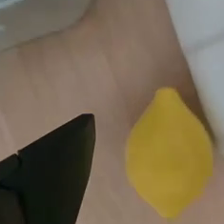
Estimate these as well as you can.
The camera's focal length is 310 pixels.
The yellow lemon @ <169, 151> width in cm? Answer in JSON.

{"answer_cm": 4.6}

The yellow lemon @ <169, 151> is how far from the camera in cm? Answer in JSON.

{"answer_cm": 14.4}

